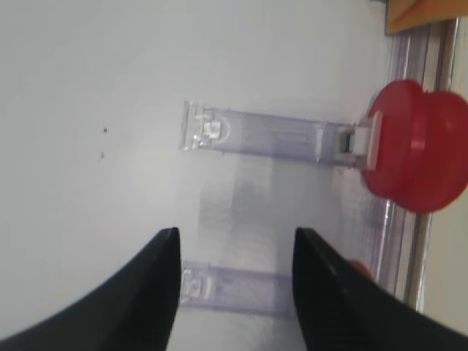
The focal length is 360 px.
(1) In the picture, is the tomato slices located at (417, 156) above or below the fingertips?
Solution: The tomato slices located at (417, 156) appears above the fingertips in the picture.
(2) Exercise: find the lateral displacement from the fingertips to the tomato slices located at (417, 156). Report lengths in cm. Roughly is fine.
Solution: Maybe 11 centimeters right.
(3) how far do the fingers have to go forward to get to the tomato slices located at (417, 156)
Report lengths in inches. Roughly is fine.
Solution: 4 inches more.
